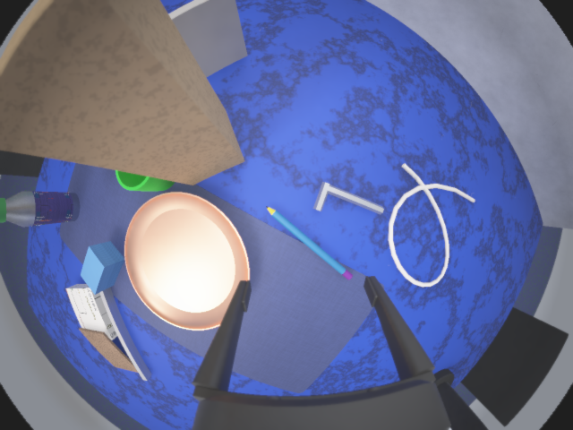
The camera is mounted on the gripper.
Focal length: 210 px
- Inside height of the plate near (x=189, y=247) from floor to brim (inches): 0.6 inches
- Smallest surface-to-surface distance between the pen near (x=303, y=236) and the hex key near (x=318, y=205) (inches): 1.0 inches
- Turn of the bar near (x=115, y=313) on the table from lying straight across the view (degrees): 79 deg
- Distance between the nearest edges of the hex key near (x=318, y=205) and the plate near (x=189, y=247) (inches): 3.2 inches
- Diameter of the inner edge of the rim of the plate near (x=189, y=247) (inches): 6.3 inches
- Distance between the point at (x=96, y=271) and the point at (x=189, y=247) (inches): 5.5 inches
